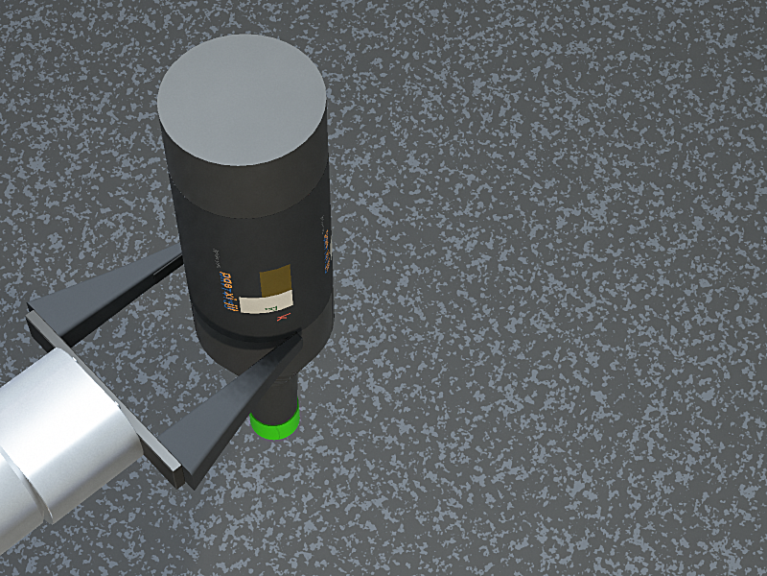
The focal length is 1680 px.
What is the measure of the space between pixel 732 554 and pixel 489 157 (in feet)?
1.748

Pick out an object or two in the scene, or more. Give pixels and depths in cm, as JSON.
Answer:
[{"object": "bottle", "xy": [252, 205], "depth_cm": 75.9}]

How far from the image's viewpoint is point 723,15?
2033 millimetres

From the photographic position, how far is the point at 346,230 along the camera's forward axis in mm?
1940

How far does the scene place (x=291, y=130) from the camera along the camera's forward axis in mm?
744

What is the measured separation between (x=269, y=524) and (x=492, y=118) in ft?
1.803

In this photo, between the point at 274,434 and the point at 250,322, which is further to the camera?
the point at 274,434

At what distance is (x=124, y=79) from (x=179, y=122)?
130.1 cm

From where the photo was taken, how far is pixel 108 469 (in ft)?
2.676

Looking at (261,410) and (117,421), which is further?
(261,410)

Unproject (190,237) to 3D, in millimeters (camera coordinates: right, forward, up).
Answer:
(-92, 801, 24)

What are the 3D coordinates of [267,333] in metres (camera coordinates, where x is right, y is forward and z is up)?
(-0.059, 0.852, -0.023)

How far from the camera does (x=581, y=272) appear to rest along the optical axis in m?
1.916

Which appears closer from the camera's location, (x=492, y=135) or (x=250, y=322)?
(x=250, y=322)

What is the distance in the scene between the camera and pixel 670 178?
77.03 inches

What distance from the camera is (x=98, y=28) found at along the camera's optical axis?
2041mm

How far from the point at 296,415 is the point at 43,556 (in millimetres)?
903

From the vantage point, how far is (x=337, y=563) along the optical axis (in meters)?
1.801
